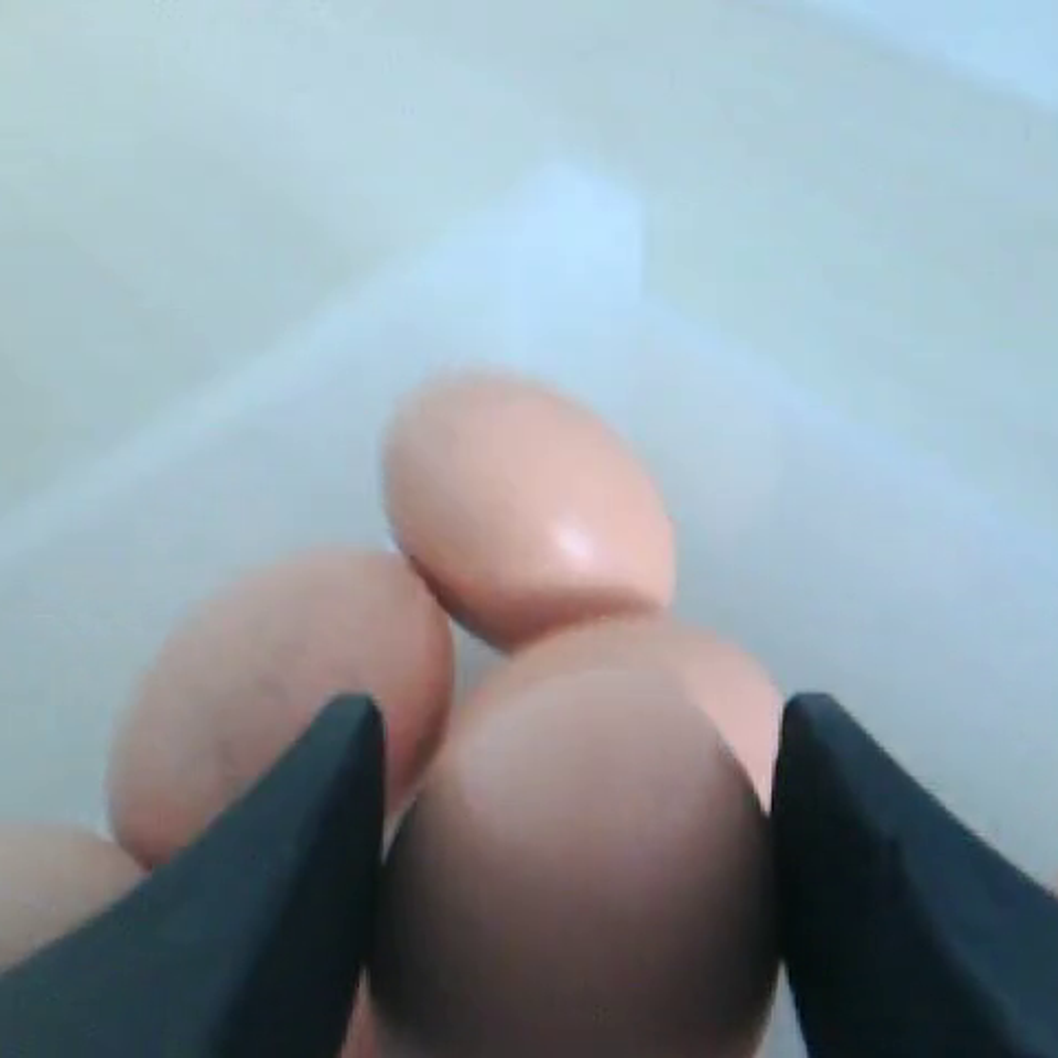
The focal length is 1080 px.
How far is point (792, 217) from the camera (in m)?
0.344
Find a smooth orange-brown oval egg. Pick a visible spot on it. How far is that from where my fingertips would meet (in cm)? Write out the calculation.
Where the fingertips would meet: at (584, 771), depth ~ 12.0 cm
Smooth orange-brown oval egg: at (580, 876), depth ~ 9.9 cm
Ahead = object depth - fingertip depth = 9.9 - 12.0 = -2.1 cm
Right of the fingertips ~ 0.0 cm
Down from the fingertips ~ 0.4 cm
Distance = sqrt(ahead**2 + right**2 + down**2) = sqrt((-2.1)**2 + 0.0**2 + 0.4**2) = 2.1 cm
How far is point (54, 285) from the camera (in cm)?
32.3
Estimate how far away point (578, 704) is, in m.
0.110
